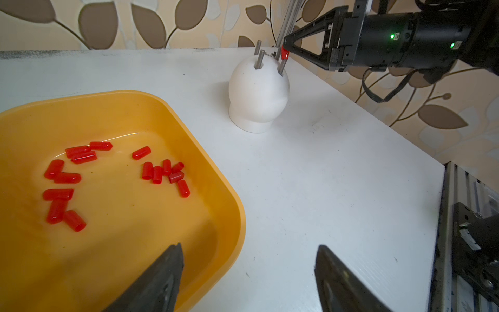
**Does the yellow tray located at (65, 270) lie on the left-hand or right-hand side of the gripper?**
Left

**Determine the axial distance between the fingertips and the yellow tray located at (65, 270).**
Approx. 35 millimeters

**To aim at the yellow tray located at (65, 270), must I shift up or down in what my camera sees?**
Down

